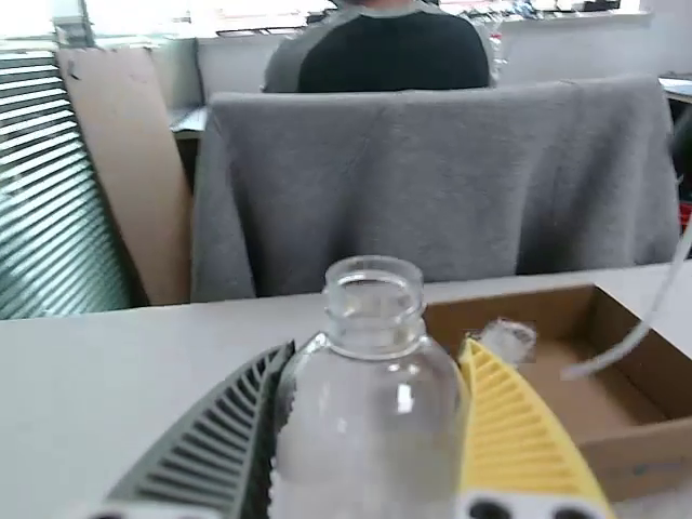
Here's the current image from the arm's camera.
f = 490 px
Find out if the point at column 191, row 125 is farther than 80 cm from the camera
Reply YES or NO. YES
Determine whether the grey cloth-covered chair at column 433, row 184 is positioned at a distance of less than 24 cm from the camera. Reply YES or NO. NO
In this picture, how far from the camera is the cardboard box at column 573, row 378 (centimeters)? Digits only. 36.0
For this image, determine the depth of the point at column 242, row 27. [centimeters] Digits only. 176.2
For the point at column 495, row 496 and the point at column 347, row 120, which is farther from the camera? point at column 347, row 120
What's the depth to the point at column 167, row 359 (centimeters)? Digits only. 41.4
